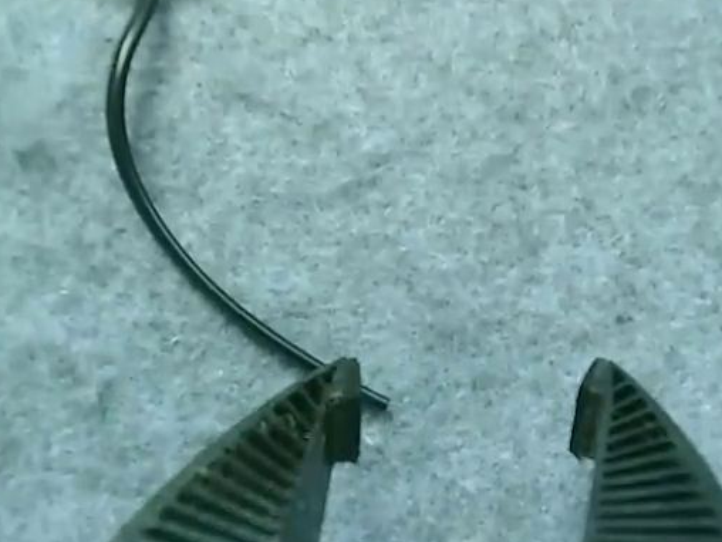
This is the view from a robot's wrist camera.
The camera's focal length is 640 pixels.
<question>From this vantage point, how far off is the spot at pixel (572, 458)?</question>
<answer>141mm</answer>
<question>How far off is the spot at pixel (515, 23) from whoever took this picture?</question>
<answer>159mm</answer>
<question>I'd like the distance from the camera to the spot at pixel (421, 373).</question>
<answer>145mm</answer>
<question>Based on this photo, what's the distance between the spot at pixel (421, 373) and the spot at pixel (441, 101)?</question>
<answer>66mm</answer>
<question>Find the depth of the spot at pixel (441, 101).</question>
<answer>156mm</answer>
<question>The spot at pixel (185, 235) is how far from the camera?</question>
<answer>152mm</answer>
